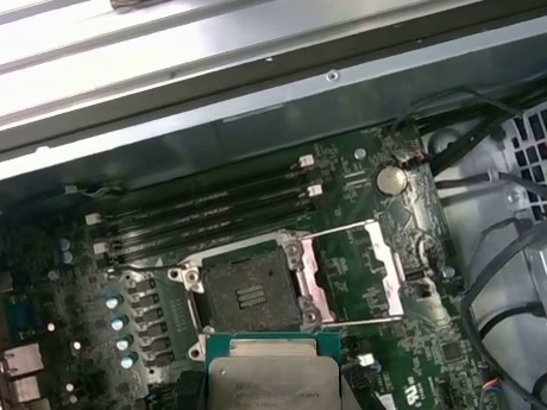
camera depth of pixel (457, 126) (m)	0.354
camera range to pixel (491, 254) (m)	0.345
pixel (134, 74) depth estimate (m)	0.355
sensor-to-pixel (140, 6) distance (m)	0.360
